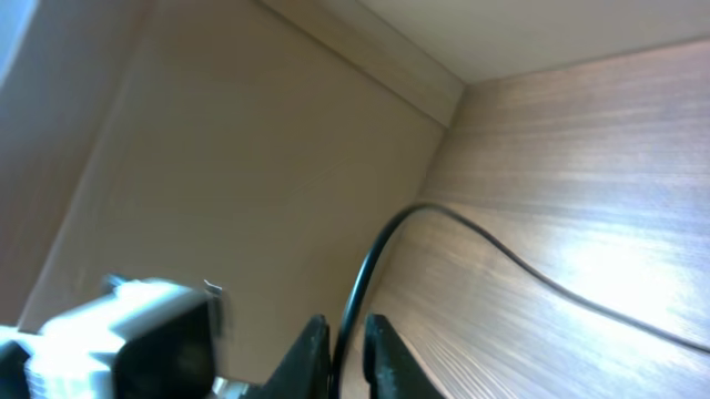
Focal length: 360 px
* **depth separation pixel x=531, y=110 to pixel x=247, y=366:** 0.10 m
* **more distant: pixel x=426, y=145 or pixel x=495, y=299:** Pixel x=426, y=145
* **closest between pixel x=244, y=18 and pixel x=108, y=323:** Pixel x=108, y=323
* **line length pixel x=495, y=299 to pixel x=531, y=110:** 0.34 m
